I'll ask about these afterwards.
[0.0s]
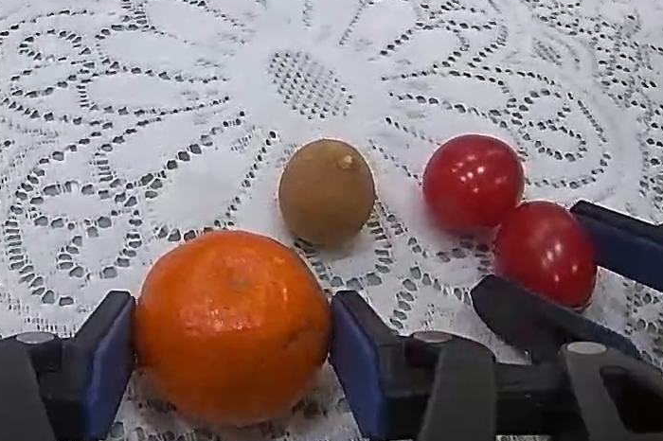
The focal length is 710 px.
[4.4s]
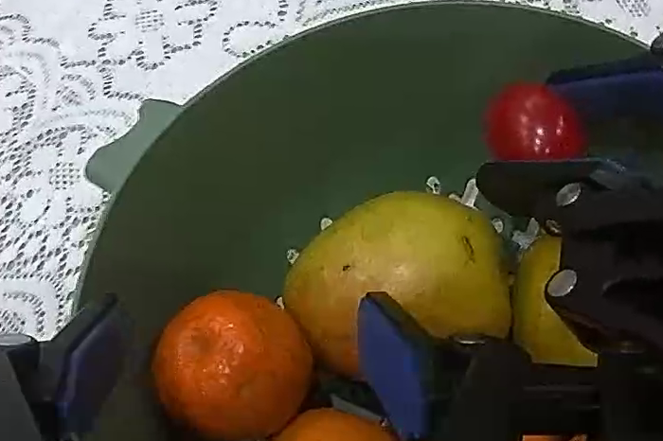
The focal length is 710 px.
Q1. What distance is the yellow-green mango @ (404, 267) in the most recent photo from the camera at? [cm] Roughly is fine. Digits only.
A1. 19

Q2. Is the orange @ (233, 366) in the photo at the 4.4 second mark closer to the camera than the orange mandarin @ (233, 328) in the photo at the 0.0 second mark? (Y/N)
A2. N

